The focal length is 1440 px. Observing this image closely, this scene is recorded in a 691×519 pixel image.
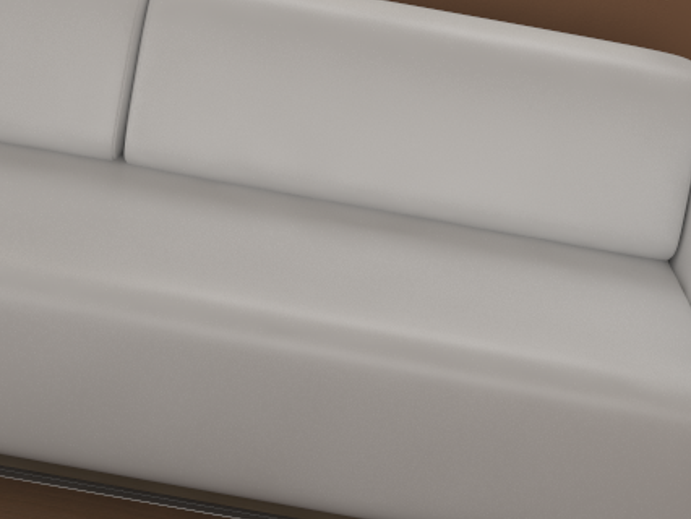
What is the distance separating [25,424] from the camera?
7.31ft

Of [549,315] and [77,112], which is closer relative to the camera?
[549,315]

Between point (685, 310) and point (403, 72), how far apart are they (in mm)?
659

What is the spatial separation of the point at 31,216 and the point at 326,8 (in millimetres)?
694

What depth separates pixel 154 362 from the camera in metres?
2.17

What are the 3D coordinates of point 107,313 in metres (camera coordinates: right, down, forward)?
(-0.36, 0.08, 2.15)

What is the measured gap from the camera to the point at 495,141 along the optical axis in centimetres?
263

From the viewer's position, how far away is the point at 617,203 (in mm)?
2644

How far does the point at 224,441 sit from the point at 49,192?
1.85 ft

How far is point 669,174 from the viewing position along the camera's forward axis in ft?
8.67

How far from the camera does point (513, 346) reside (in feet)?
7.24

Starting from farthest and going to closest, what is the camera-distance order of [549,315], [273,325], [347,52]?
1. [347,52]
2. [549,315]
3. [273,325]

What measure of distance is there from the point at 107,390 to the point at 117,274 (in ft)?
0.58

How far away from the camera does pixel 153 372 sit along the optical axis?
2.18 meters

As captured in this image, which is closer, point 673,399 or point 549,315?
point 673,399

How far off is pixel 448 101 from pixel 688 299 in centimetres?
56

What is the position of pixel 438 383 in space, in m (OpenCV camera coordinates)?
(0.14, 0.18, 2.16)

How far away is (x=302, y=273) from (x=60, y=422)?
45cm

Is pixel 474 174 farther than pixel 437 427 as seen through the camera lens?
Yes

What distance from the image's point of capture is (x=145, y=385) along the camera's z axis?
2190mm

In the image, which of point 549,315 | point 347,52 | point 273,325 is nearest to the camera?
point 273,325

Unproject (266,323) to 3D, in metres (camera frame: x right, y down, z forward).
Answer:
(-0.12, 0.10, 2.16)

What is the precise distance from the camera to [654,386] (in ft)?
7.16
